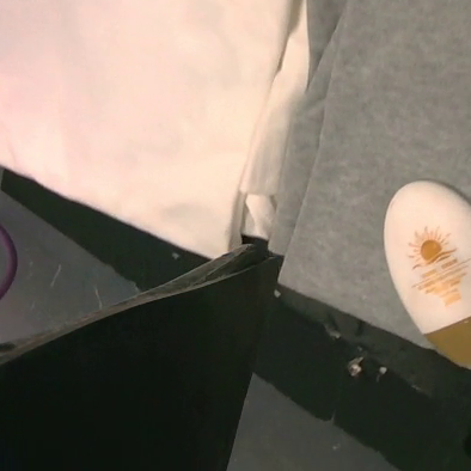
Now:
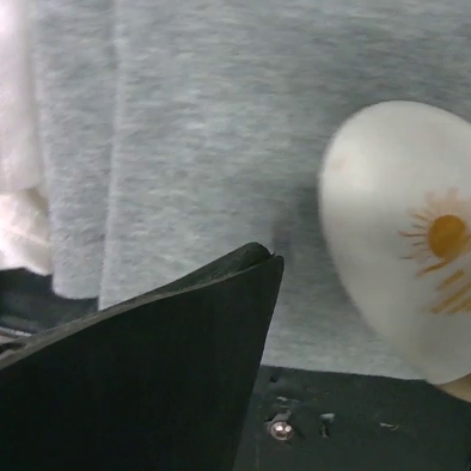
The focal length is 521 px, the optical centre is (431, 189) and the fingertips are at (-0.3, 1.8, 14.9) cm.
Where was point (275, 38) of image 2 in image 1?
[383, 142]
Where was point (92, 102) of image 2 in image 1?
[305, 160]
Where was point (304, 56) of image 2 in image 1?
[394, 152]
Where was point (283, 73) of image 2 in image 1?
[384, 158]
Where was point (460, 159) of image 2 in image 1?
[446, 213]
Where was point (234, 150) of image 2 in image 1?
[358, 192]
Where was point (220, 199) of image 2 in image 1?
[348, 215]
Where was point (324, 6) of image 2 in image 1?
[405, 131]
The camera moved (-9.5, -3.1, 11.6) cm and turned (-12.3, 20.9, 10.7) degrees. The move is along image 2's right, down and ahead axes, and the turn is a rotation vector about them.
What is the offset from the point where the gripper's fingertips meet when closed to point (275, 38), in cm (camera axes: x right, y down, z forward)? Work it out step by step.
In image 1: (383, 142)
Lens distortion: small
Corrected for the turn = (383, 142) rotated by (12.3, -20.9, -10.7) degrees = (147, 43)
Parallax in x = 147 - 275 = -128 px
Pixels from centre = 147 - 431 = -284 px
Depth = (focal length * move right - pixels from centre * move ahead) / parallax = (521 * (-9.5) - (-284) * 11.6) / (-128) = (-4949.5 - (-3294.4)) / (-128) = -1655.1 / (-128) = 12.9 cm
Right of the camera = (x - centre x) * depth / focal length = (275 - 431) * 12.9 / 521 = -3.9 cm
Down from the camera = (y - centre y) * depth / focal length = (38 - 189) * 12.9 / 521 = -3.7 cm
From the fingertips = (right, down, depth) - fingertips = (-3.9, -3.7, 12.9) - (-0.3, 1.8, 14.9) = (-3.6, -5.5, -2.0) cm
Between the fingers? no
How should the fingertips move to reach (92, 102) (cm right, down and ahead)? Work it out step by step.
In image 1: (305, 160)
Lens distortion: too large to triangulate
Depth by eye: about 13.9 cm
Right of the camera: about -9.2 cm
Down from the camera: about -2.4 cm
From the fingertips = (right, down, depth) - fingertips = (-9.2, -2.4, 13.9) - (-0.3, 1.8, 14.9) = (-8.9, -4.2, -1.0) cm
Between the fingers? no
